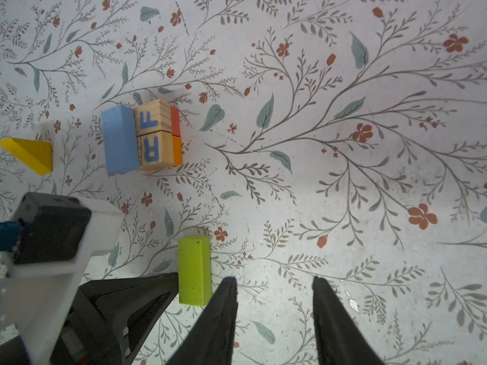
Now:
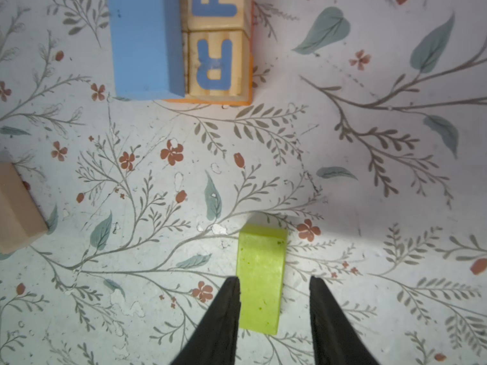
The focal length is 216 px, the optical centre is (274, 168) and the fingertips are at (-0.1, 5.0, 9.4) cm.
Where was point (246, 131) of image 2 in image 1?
[181, 179]
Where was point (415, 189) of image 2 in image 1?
[274, 197]
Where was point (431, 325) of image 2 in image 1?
[303, 290]
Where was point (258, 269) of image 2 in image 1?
[189, 261]
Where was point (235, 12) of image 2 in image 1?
[157, 123]
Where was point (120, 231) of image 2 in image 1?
[123, 252]
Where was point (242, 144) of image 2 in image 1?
[180, 187]
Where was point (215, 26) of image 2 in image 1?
[150, 131]
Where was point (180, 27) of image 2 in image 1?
[136, 134]
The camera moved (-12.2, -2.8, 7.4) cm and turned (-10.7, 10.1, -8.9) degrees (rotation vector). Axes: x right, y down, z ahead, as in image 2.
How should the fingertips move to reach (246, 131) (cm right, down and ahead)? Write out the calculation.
Match in image 1: (181, 179)
Lens distortion: small
With the camera's turn undone = (181, 179) rotated by (10.7, -10.1, 8.9) degrees = (132, 118)
Disparity in x = 132 − 246 = -114 px
Pixels from centre = 132 − 274 = -142 px
Depth = (focal length × move right − pixels from centre × move ahead) ÷ disparity = (216 × (-12.2) − (-142) × 7.4) ÷ (-114) = (-2635.2 − (-1050.8)) ÷ (-114) = -1584.4 ÷ (-114) = 13.9 cm
Right of the camera ≈ -1.8 cm
Down from the camera ≈ -2.2 cm
From the fingertips = (right, down, depth) − fingertips = (-1.8, -2.2, 13.9) − (-0.1, 5.0, 9.4) = (-1.7, -7.2, 4.5) cm
Would closing now pinch that exact spot? no
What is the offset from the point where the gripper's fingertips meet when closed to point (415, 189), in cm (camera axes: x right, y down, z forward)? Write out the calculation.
Match in image 1: (274, 197)
Lens distortion: small
With the camera's turn undone = (274, 197) rotated by (10.7, -10.1, 8.9) degrees = (234, 153)
Disparity in x = 234 − 415 = -181 px
Pixels from centre = 234 − 274 = -40 px
Depth = (focal length × move right − pixels from centre × move ahead) ÷ disparity = (216 × (-12.2) − (-40) × 7.4) ÷ (-181) = (-2635.2 − (-296)) ÷ (-181) = -2339.2 ÷ (-181) = 12.9 cm
Right of the camera = (x − centre x) × depth ÷ focal length = (415 − 274) × 12.9 ÷ 216 = 8.4 cm
Down from the camera = (y − centre y) × depth ÷ focal length = (189 − 168) × 12.9 ÷ 216 = 1.3 cm
From the fingertips = (right, down, depth) − fingertips = (8.4, 1.3, 12.9) − (-0.1, 5.0, 9.4) = (8.5, -3.7, 3.5) cm
Would closing now pinch that exact spot? no
